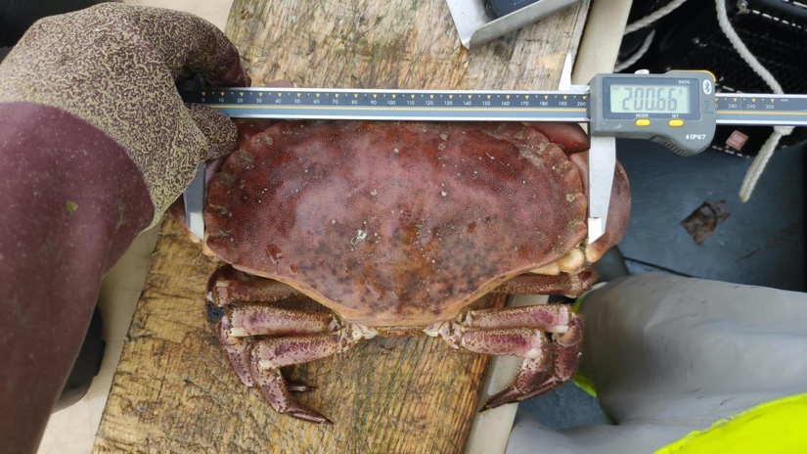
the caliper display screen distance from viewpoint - 356 millimetres
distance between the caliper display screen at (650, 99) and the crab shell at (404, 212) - 137 millimetres
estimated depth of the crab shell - 362 millimetres
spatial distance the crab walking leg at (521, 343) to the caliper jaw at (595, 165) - 109 millimetres
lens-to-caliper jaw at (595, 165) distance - 369 millimetres
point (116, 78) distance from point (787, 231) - 502 millimetres
